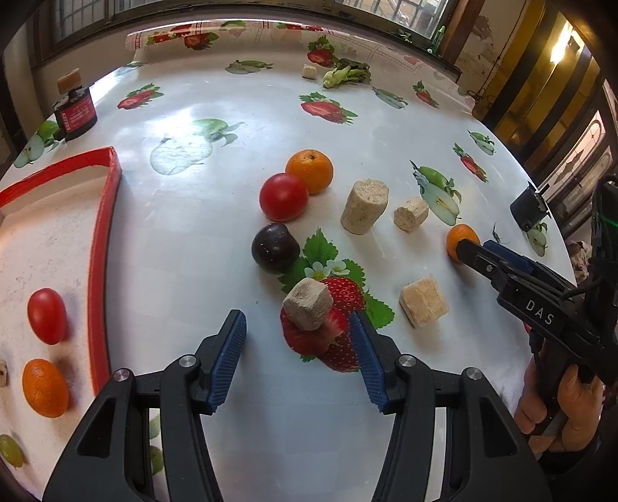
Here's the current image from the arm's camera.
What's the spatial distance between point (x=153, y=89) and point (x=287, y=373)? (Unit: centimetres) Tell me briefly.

Straight-line distance, point (x=153, y=89) to point (x=287, y=373): 39.5 centimetres.

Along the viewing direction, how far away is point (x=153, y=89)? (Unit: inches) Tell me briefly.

In this image, the depth of point (x=153, y=89) is roughly 9.6 inches.

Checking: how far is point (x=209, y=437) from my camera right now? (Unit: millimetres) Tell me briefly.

Point (x=209, y=437) lies at roughly 91 millimetres from the camera.

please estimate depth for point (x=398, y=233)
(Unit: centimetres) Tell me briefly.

The distance between the lens and point (x=398, y=233) is 18.3 centimetres.

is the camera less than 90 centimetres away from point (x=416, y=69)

Yes.

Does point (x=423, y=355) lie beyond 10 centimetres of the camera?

Yes.

